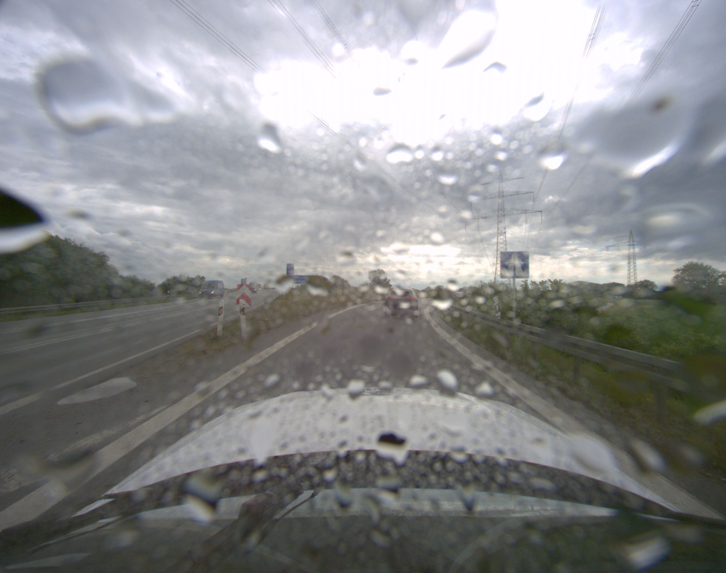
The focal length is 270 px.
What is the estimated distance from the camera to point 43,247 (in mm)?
28216

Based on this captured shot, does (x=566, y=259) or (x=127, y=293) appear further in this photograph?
(x=127, y=293)

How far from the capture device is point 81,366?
5.17 m

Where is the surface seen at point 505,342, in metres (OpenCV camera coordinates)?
(3.74, 1.53, 7.39)

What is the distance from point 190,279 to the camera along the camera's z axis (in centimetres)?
863

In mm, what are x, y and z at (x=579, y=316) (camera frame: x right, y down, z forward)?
(7415, 1100, 9540)

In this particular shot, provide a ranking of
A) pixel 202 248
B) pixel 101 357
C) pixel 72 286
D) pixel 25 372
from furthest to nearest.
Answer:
pixel 72 286
pixel 202 248
pixel 101 357
pixel 25 372

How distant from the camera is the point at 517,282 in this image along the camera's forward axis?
8482mm

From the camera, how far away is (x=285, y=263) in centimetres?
2249

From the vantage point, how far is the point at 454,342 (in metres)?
7.62

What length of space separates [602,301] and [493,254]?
549 centimetres

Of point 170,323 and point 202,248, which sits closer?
point 202,248

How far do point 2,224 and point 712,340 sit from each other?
46.4 m

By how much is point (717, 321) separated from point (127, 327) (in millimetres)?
77629

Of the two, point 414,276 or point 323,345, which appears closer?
point 323,345

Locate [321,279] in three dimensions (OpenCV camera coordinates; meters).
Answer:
(-3.91, -0.49, 22.88)

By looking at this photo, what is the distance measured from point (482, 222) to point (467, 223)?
71 centimetres

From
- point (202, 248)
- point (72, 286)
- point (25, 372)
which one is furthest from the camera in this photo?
point (72, 286)

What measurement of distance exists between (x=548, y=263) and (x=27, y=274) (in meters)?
39.8

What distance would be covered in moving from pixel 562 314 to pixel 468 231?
4.82 metres

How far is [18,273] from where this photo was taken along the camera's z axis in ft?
79.1

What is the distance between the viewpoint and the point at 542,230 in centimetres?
807

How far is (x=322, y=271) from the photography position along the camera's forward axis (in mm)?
23229
